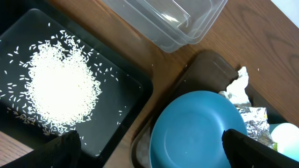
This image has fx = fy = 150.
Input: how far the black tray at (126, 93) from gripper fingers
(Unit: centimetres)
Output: Close to 20.0 centimetres.
